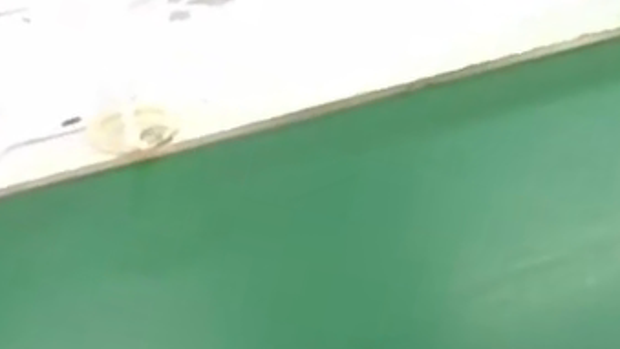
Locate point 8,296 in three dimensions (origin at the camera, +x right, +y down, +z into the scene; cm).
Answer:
(-20.9, 8.5, 75.6)

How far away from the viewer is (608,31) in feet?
2.77

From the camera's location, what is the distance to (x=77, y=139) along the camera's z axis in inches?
30.83

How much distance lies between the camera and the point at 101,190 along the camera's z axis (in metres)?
0.76

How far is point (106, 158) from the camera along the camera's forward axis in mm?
751

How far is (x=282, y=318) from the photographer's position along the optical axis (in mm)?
707

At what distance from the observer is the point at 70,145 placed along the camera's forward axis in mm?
781

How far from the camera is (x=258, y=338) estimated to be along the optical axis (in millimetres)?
696

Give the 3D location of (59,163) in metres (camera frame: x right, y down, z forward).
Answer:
(-0.178, -0.008, 0.773)

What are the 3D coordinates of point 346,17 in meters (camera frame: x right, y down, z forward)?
(0.032, -0.138, 0.919)

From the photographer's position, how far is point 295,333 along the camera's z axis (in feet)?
2.29
